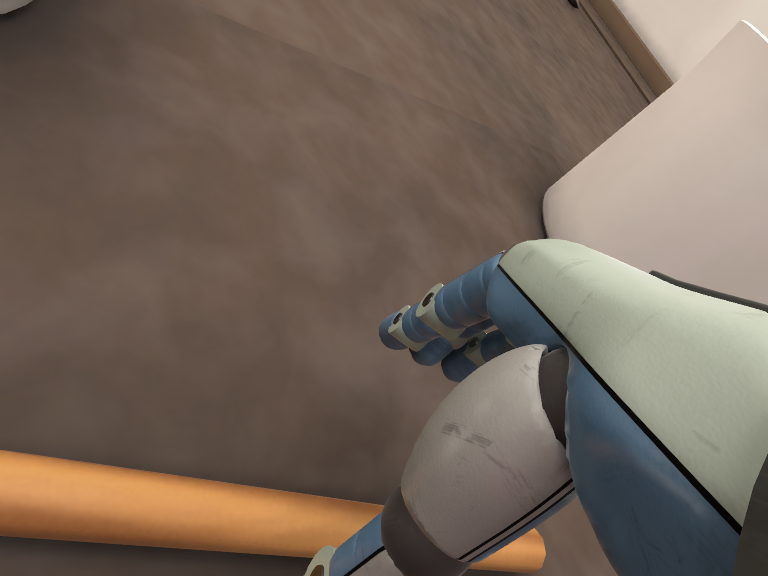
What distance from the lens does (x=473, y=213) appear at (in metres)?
0.42

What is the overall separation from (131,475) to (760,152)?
426 mm

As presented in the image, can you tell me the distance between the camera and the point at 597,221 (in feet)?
1.43

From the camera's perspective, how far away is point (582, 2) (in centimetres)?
172.9

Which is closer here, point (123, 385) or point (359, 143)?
point (123, 385)

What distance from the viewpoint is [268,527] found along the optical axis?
6.55 inches

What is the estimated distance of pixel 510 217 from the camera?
1.519ft

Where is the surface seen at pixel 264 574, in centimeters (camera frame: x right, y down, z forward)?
(-4.4, 10.7, 17.8)

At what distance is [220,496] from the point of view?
0.530ft

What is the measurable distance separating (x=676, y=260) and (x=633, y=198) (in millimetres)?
64

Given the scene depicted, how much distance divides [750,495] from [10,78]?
0.939ft

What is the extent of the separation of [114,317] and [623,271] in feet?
0.60

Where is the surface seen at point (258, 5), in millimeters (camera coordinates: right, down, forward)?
(-101, -228, 387)

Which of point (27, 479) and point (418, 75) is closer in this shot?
point (27, 479)

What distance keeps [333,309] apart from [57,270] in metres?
0.13

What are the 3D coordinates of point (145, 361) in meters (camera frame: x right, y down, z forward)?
(-0.094, 0.029, 0.190)

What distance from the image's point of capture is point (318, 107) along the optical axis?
35.3cm

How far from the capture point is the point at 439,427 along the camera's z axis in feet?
0.27

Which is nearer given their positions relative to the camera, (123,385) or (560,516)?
(123,385)

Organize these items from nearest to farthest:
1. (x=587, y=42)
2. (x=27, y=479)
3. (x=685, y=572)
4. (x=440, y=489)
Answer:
(x=685, y=572) < (x=440, y=489) < (x=27, y=479) < (x=587, y=42)

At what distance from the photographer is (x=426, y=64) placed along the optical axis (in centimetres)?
54.6

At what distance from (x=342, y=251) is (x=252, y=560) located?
17.0 cm

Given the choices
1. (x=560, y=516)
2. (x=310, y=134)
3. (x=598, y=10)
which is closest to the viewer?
(x=560, y=516)
